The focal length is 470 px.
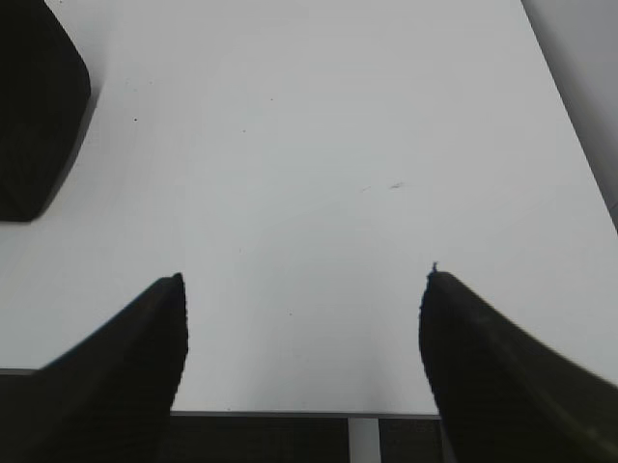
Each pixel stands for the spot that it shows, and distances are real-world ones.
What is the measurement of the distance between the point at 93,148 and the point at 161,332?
35.8 centimetres

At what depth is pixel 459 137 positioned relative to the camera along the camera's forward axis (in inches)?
17.40

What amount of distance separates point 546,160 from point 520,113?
5.9 centimetres

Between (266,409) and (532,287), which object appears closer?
(266,409)

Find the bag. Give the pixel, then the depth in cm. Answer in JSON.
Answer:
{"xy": [34, 116], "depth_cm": 35.5}

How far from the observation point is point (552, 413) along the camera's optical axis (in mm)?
65

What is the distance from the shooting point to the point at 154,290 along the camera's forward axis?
10.6 cm

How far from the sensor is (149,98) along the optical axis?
44.6 cm

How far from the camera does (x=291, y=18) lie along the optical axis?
0.523 m

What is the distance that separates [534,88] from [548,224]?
166 mm

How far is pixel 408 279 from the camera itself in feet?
1.179

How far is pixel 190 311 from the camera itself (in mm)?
336

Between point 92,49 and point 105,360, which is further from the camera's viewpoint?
point 92,49

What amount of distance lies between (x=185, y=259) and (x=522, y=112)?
346 mm

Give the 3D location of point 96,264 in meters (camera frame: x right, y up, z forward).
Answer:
(-0.159, -0.038, 0.352)

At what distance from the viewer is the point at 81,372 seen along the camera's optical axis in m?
0.076

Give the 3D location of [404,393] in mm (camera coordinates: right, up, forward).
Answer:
(61, -118, 314)

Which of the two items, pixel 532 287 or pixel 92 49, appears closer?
pixel 532 287
